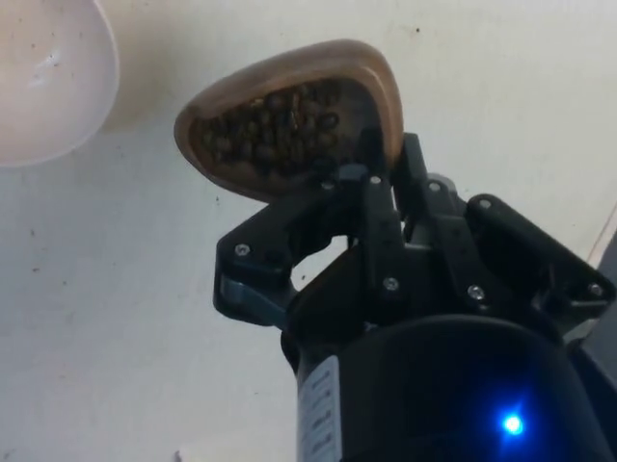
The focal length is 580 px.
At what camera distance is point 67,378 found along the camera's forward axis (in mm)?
500

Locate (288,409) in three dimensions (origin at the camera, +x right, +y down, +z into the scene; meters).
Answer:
(-0.023, 0.176, 0.616)

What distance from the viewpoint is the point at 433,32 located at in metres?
0.40

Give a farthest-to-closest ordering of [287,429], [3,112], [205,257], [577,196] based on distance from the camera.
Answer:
[287,429] > [577,196] > [205,257] > [3,112]

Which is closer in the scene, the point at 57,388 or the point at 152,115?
the point at 152,115

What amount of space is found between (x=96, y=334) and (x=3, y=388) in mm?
91

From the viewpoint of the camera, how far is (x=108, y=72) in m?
0.31

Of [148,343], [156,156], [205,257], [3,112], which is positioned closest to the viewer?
[3,112]

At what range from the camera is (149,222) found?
43.0cm

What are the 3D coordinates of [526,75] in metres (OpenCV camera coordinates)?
(0.163, -0.125, 0.445)

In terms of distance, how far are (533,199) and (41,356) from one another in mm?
440

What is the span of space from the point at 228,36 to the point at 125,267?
19.1 cm

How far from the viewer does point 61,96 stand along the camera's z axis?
0.34 meters

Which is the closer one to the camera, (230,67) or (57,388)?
(230,67)

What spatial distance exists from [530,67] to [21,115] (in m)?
0.35

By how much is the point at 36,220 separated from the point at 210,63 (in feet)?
0.53

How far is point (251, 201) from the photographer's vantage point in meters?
0.44

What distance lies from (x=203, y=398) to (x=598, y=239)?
0.42 metres

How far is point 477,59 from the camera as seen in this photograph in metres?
0.42

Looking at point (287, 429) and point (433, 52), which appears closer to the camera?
point (433, 52)

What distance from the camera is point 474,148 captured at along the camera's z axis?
0.47 meters

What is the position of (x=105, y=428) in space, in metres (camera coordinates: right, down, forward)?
(-0.191, 0.175, 0.552)

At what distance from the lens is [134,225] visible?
0.43 meters
